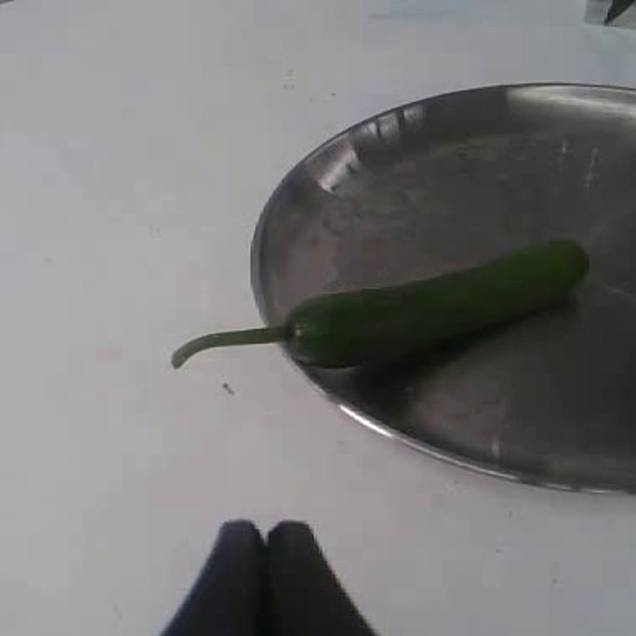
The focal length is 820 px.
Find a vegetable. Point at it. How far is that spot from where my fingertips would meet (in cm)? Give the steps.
Where the fingertips would meet: at (263, 582), depth ≈ 12.0 cm
Vegetable: at (439, 304), depth ≈ 30.1 cm
Ahead = object depth - fingertip depth = 30.1 - 12.0 = 18.1 cm
Right of the fingertips ≈ 6.7 cm
Down from the fingertips ≈ -5.3 cm
Distance = √(ahead² + right² + down²) = √(18.1² + 6.7² + (-5.3)²) = 20.0 cm
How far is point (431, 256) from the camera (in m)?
0.355
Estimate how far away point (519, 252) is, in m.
0.328
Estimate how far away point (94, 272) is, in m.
0.380
